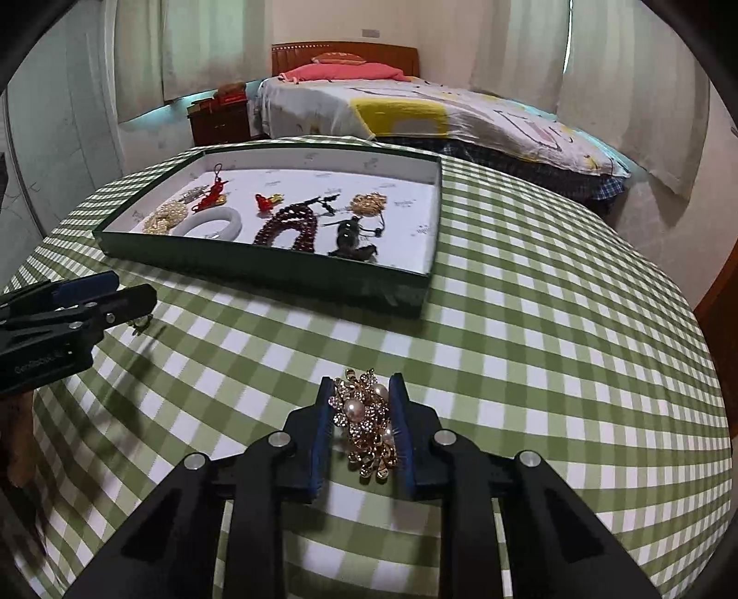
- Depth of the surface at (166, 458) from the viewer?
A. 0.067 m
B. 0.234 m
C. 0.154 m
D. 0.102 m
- D. 0.102 m
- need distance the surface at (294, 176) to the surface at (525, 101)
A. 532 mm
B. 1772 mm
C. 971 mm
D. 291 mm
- B. 1772 mm
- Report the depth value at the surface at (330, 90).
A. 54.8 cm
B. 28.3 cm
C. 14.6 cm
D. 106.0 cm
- A. 54.8 cm
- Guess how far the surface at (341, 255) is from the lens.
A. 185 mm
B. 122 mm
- A. 185 mm
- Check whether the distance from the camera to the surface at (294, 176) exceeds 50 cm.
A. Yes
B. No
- B. No
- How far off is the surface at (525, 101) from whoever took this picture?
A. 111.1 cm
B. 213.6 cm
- A. 111.1 cm
